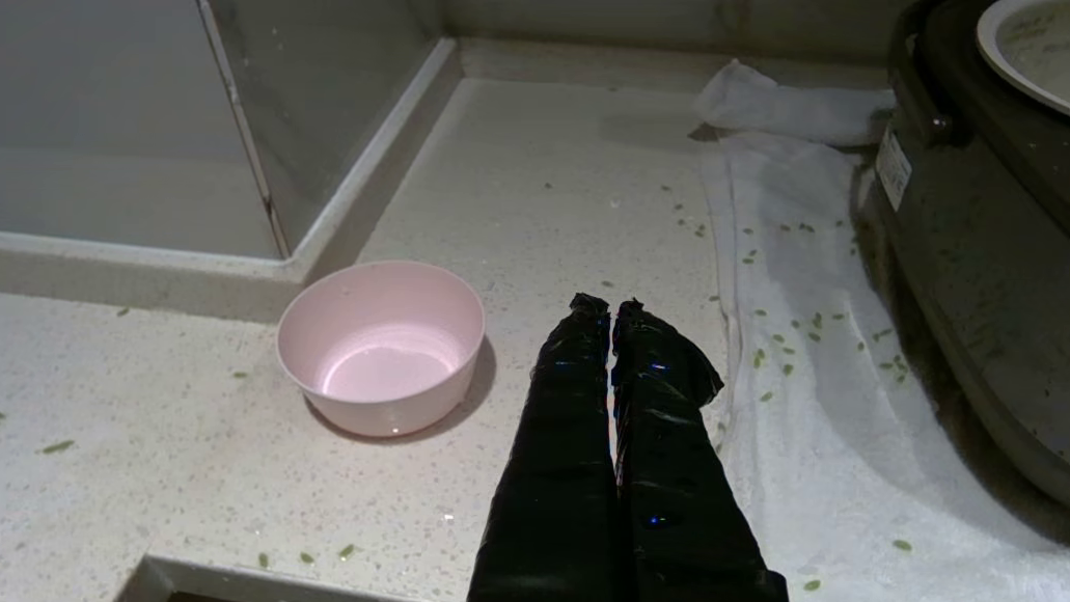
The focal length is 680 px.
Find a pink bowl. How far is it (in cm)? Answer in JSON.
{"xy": [383, 328], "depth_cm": 44.1}
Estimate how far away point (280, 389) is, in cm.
41.2
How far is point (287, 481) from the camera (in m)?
0.369
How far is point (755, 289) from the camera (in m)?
0.485
